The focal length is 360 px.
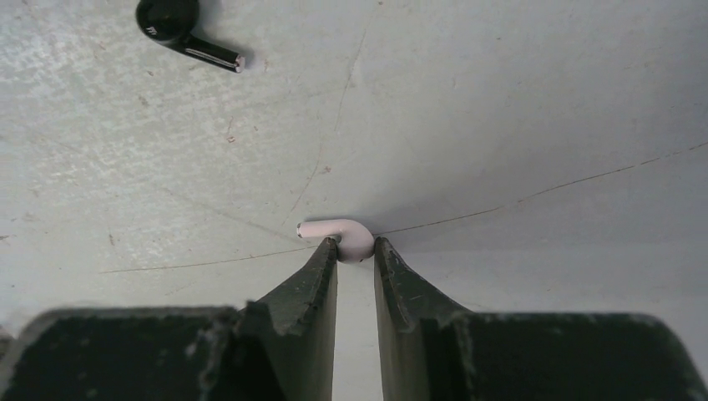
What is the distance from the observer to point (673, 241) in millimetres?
135

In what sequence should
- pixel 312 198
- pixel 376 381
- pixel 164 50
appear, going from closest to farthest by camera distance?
pixel 164 50, pixel 312 198, pixel 376 381

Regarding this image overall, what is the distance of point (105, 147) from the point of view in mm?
140

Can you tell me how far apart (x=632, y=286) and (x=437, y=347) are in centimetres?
15.3

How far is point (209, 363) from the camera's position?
0.104ft

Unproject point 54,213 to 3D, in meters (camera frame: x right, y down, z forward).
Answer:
(-0.137, 0.006, 0.161)

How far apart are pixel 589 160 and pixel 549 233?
3.2 cm

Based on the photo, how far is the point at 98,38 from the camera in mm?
118

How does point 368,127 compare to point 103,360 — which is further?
point 368,127

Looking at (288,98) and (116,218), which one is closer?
(288,98)

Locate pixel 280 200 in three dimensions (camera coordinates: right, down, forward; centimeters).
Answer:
(-3.1, 0.0, 14.5)

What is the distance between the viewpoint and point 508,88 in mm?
113

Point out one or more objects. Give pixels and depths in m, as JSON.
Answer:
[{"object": "pale pink short-stemmed plastic earbud", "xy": [338, 232], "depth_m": 0.146}, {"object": "black short-stemmed plastic earbud", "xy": [176, 21], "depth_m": 0.105}]

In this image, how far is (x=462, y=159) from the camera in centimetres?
12.7

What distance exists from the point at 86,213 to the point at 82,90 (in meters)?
0.059

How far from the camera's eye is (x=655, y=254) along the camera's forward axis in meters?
0.139

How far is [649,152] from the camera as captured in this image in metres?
0.118

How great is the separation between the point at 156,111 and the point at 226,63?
0.037 m
